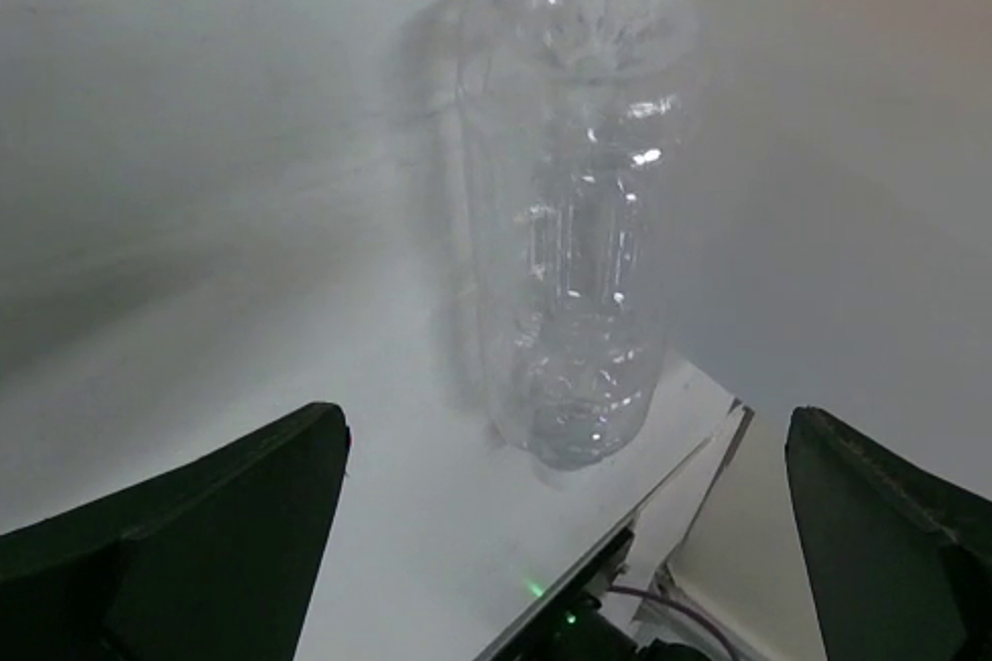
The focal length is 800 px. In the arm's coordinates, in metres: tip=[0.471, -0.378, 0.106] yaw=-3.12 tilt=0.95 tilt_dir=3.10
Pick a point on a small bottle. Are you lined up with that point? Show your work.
Small bottle: pixel (580, 78)
Where the gripper would land if it went straight down: (259, 228)
Gap right in the image ≈ 0.068 m
Gap up in the image ≈ 0.016 m
Image right, in the arm's axes = (cos(yaw), sin(yaw)) = (cos(-3.12), sin(-3.12)) = (-1.000, -0.022)
Image up, in the arm's axes = (-sin(yaw), cos(yaw)) = (0.022, -1.000)
Move = gap right · image right + gap up · image up = 0.068 · (-1.000, -0.022) + 0.016 · (0.022, -1.000) = (-0.068, -0.017) m
Target = tip + move = (0.471, -0.378) + (-0.068, -0.017) = (0.403, -0.395) m
Distance to move = √((-0.068)² + (-0.017)²) = 0.070 m
Lined up (within 0.02 m)? 0.070 ≥ 0.02, so no
